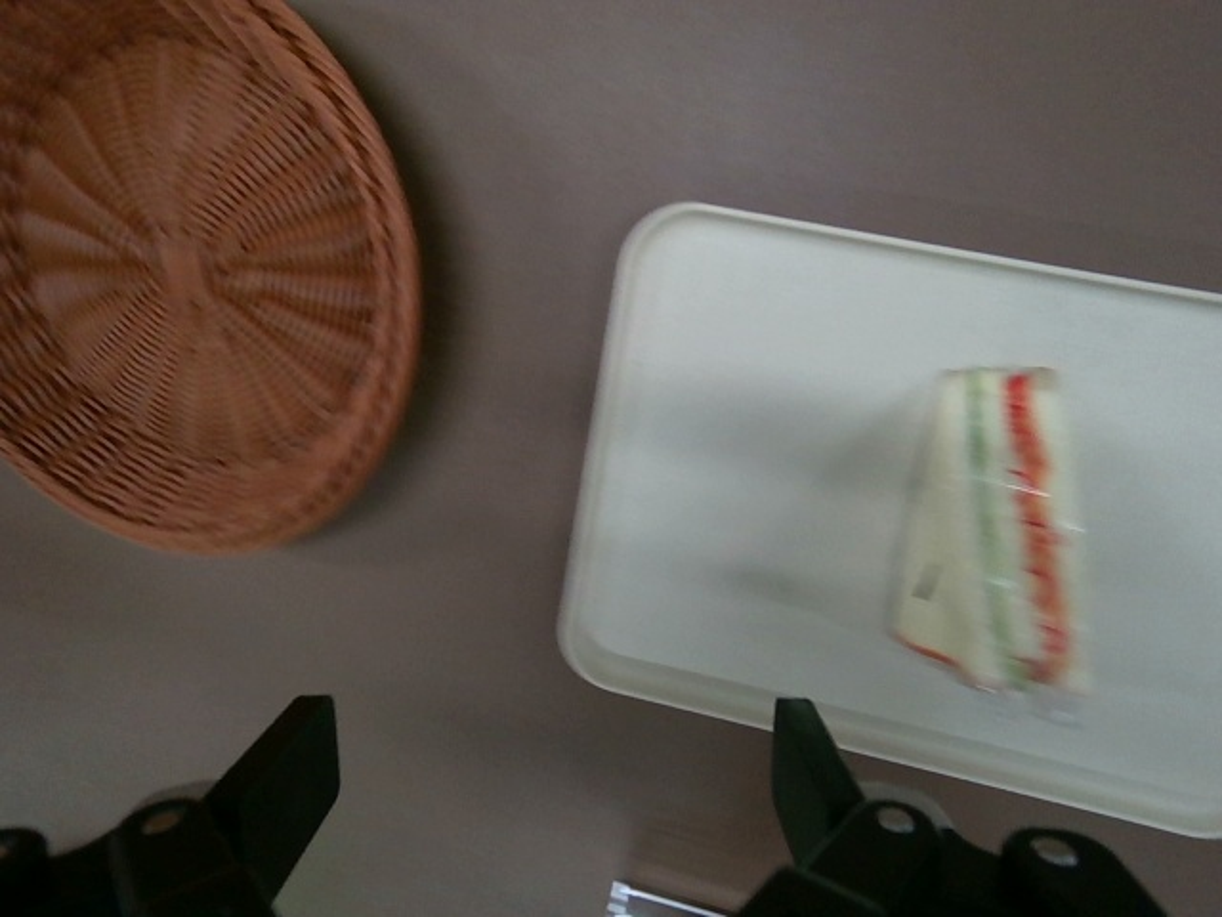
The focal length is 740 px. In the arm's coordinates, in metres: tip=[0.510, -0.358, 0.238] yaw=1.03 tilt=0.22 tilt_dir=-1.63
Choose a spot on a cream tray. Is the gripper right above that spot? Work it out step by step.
Cream tray: at (745, 384)
Spot straight below the gripper: (675, 452)
Gap right in the picture ≈ 0.035 m
Gap up in the picture ≈ 0.035 m
Picture right, in the arm's axes = (cos(yaw), sin(yaw)) = (cos(1.03), sin(1.03)) = (0.515, 0.857)
Picture up, in the arm's axes = (-sin(yaw), cos(yaw)) = (-0.857, 0.515)
Move = gap right × picture right + gap up × picture up = 0.035 × (0.515, 0.857) + 0.035 × (-0.857, 0.515) = (-0.012, 0.048) m
New position = tip + move = (0.510, -0.358) + (-0.012, 0.048) = (0.498, -0.310) m
Distance to move = √((-0.012)² + 0.048²) = 0.049 m
Lined up (within 0.02 m)? 0.049 ≥ 0.02, so no
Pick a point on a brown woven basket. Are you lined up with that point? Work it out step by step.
Brown woven basket: at (184, 285)
Spot straight below the gripper: (675, 452)
Gap right in the picture ≈ -0.266 m
Gap up in the picture ≈ 0.087 m
Picture right, in the arm's axes = (cos(yaw), sin(yaw)) = (cos(1.03), sin(1.03)) = (0.515, 0.857)
Picture up, in the arm's axes = (-sin(yaw), cos(yaw)) = (-0.857, 0.515)
Move = gap right × picture right + gap up × picture up = -0.266 × (0.515, 0.857) + 0.087 × (-0.857, 0.515) = (-0.212, -0.183) m
New position = tip + move = (0.510, -0.358) + (-0.212, -0.183) = (0.298, -0.541) m
Distance to move = √((-0.212)² + (-0.183)²) = 0.280 m
Lined up (within 0.02 m)? 0.280 ≥ 0.02, so no
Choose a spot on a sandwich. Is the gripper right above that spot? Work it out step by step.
Sandwich: at (997, 535)
Spot straight below the gripper: (675, 452)
Gap right in the picture ≈ 0.148 m
Gap up in the picture ≈ -0.024 m
Picture right, in the arm's axes = (cos(yaw), sin(yaw)) = (cos(1.03), sin(1.03)) = (0.515, 0.857)
Picture up, in the arm's axes = (-sin(yaw), cos(yaw)) = (-0.857, 0.515)
Move = gap right × picture right + gap up × picture up = 0.148 × (0.515, 0.857) + (-0.024) × (-0.857, 0.515) = (0.097, 0.114) m
New position = tip + move = (0.510, -0.358) + (0.097, 0.114) = (0.607, -0.244) m
Distance to move = √(0.097² + 0.114²) = 0.150 m
Lined up (within 0.02 m)? 0.150 ≥ 0.02, so no
